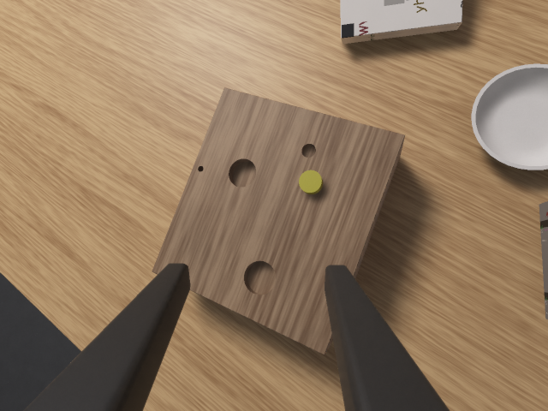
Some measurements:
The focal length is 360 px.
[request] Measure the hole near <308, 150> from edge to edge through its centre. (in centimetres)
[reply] 1.1
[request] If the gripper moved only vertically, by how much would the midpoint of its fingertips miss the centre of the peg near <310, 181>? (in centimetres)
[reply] 6.6
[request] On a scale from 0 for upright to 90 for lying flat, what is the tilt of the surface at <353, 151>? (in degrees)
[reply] 90
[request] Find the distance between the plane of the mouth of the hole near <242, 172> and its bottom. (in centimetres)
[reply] 0.9
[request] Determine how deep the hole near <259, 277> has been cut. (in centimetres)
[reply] 0.8
